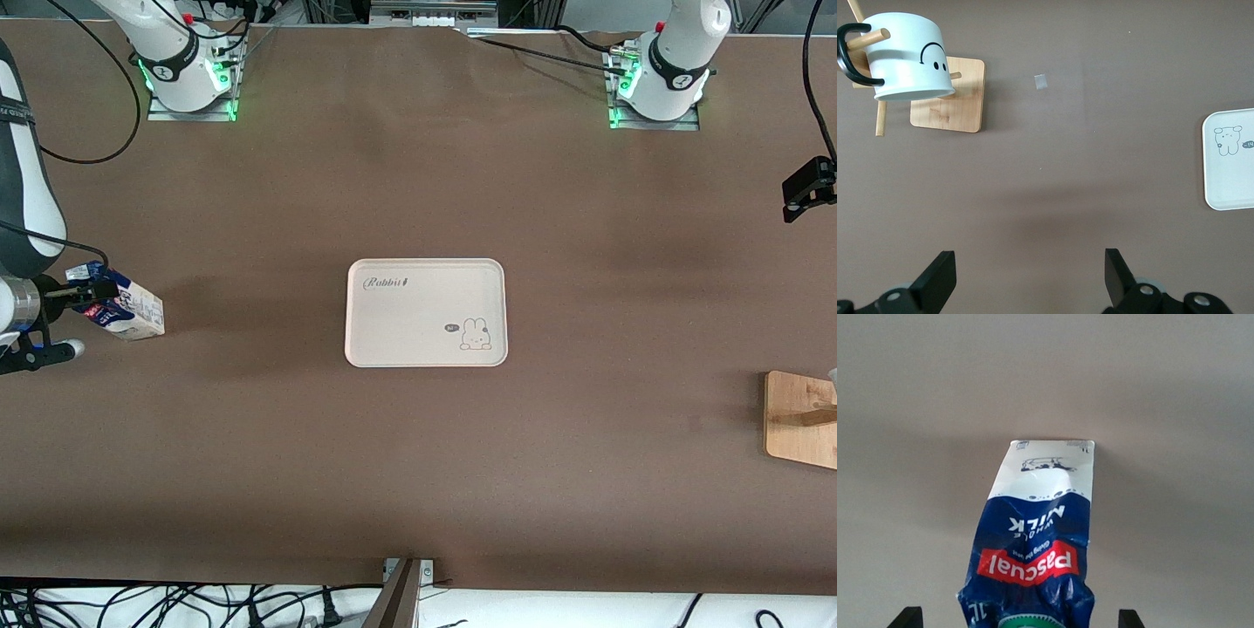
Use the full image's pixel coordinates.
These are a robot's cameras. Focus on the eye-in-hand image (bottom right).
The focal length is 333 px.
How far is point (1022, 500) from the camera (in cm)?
20.2
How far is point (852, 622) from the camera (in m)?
0.448
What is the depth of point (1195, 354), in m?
0.249
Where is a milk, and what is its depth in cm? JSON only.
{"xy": [1035, 545], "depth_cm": 16.8}
